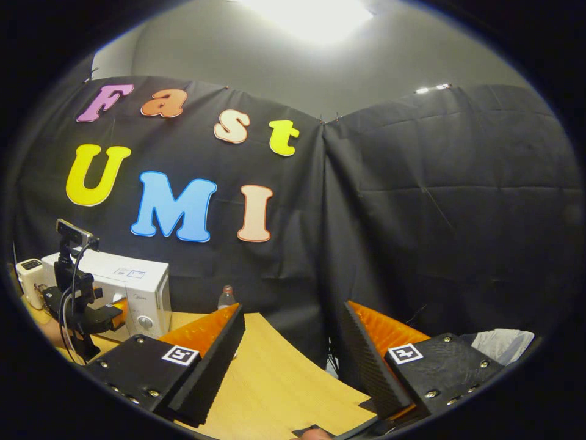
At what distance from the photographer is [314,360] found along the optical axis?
37.56 inches

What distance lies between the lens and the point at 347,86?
1.429 m

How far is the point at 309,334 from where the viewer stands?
0.930m

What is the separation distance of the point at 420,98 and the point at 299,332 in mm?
1457

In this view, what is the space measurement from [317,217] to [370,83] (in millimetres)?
1621

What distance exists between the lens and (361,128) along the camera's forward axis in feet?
2.905

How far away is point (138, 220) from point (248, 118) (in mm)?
801

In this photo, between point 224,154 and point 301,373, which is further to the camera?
point 224,154

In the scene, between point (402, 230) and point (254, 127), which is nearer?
point (402, 230)

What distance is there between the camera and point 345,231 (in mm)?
893

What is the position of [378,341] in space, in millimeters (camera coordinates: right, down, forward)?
(46, 75, 80)

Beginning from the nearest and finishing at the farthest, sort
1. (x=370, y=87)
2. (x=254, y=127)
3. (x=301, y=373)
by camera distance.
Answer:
(x=301, y=373)
(x=254, y=127)
(x=370, y=87)

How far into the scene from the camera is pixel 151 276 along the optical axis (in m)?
0.456

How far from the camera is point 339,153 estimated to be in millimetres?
998

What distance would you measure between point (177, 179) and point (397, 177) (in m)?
0.922

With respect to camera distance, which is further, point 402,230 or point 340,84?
point 340,84

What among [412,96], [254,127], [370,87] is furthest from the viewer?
[370,87]

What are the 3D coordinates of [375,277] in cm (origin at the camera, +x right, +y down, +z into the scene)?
(36.4, 28.8, 77.8)

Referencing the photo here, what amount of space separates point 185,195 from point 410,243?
0.926m

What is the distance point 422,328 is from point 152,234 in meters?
1.157

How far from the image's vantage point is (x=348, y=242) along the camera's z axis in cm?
86.9

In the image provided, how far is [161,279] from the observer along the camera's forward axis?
1.553 ft

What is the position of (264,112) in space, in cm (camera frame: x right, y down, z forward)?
(-16.5, -71.1, 97.9)
